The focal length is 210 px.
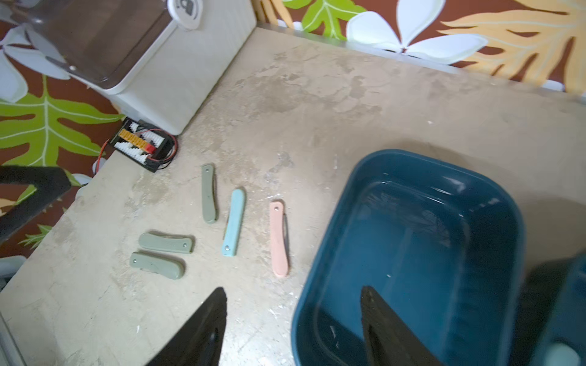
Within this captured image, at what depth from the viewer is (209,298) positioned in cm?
8.5

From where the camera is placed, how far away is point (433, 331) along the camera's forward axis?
225 mm

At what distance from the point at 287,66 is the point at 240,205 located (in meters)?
0.277

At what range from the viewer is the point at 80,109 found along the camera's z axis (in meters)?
0.408

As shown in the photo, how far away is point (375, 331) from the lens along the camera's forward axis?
79 millimetres

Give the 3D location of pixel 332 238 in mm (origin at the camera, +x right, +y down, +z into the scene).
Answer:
(50, 62, 248)

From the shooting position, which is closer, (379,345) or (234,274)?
(379,345)

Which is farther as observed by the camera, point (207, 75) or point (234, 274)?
point (207, 75)

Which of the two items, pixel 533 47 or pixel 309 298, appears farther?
pixel 533 47

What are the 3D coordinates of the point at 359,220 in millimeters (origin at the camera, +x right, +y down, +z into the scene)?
(92, 48, 281)

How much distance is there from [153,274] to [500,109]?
0.571 metres

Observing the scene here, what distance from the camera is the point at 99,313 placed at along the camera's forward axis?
31.8cm

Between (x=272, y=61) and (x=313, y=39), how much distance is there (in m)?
0.099

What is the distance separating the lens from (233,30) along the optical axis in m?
0.417

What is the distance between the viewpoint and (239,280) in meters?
0.293

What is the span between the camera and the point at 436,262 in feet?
0.808

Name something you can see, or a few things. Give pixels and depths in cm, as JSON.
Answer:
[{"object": "grey-green knife", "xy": [208, 193], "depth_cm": 34.2}, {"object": "light blue knife", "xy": [233, 221], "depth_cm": 31.7}, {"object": "pink knife", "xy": [278, 239], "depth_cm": 29.1}]

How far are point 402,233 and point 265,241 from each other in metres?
0.186
